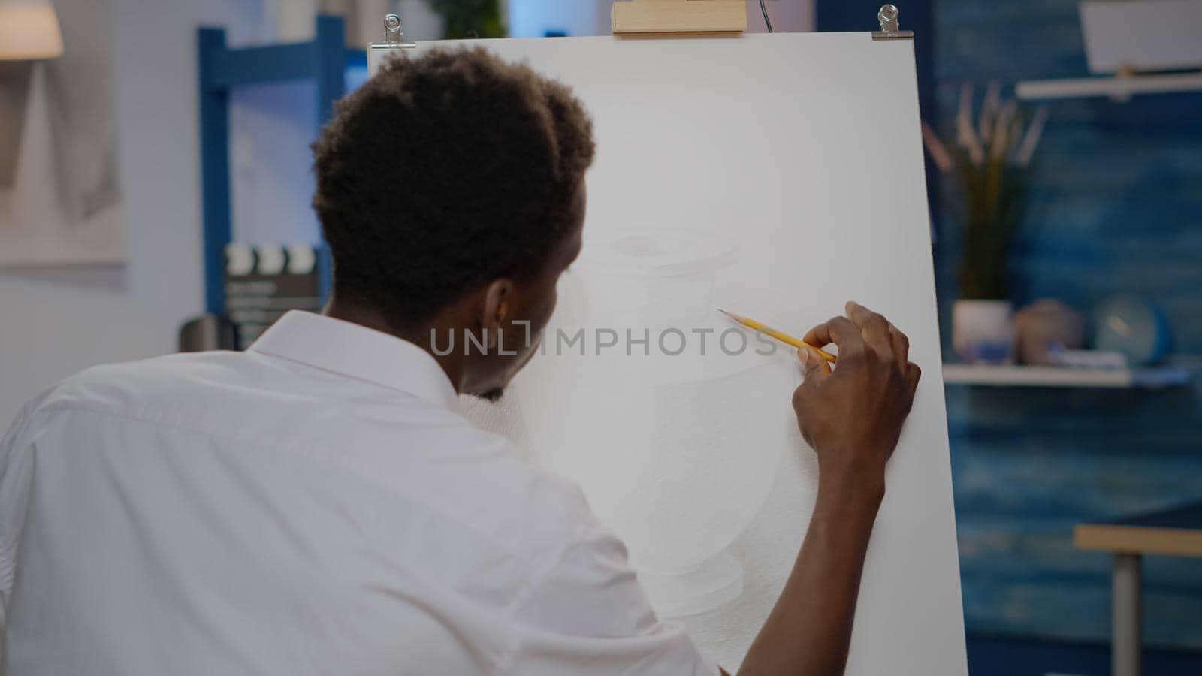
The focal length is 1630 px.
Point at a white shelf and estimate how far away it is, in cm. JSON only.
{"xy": [1061, 375], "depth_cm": 248.4}
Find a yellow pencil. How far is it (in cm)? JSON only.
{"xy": [777, 334], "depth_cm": 145.8}
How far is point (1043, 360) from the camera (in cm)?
254.1
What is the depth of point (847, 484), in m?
1.355
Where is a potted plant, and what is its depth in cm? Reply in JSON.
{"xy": [987, 213], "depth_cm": 259.2}
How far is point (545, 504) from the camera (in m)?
1.142
